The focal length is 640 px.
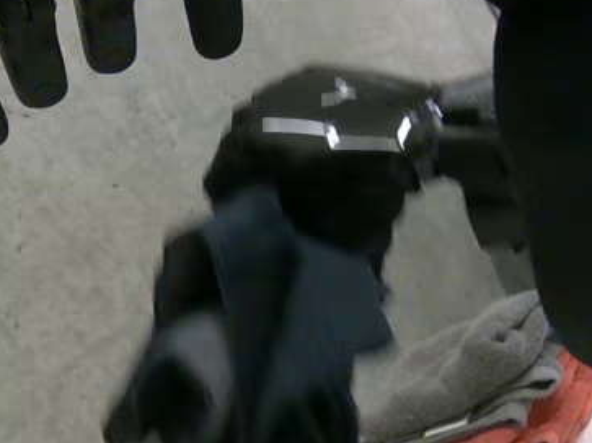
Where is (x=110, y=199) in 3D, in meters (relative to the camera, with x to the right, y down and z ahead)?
(-0.248, -0.029, 0.841)

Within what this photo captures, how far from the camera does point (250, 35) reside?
127.0 cm

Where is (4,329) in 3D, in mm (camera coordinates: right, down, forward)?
(-314, 116, 653)

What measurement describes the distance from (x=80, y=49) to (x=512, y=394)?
2.376 ft

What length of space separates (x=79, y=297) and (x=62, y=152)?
200 millimetres

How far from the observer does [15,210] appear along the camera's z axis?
2.388ft

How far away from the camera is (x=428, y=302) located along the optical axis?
1.359 m

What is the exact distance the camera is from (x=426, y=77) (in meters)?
1.855

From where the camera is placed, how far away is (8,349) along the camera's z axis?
2.123 feet

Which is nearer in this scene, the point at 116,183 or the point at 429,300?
the point at 116,183

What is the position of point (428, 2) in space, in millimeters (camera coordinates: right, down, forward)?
(402, -672, 2115)

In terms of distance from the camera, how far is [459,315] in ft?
4.709

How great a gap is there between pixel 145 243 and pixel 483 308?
3.142 feet

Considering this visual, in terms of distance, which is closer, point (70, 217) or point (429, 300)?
point (70, 217)

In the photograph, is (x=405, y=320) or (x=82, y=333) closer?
(x=82, y=333)

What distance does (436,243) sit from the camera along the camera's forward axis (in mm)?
1493

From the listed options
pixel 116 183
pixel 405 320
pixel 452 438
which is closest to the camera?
pixel 452 438

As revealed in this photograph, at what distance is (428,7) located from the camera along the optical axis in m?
2.100

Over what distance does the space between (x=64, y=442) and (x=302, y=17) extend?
1.088m

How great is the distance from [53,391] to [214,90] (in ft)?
2.029

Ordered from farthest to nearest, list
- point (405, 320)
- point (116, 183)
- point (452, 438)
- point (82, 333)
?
point (405, 320)
point (116, 183)
point (82, 333)
point (452, 438)

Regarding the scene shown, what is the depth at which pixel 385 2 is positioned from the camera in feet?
6.095

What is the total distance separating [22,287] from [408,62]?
4.466ft
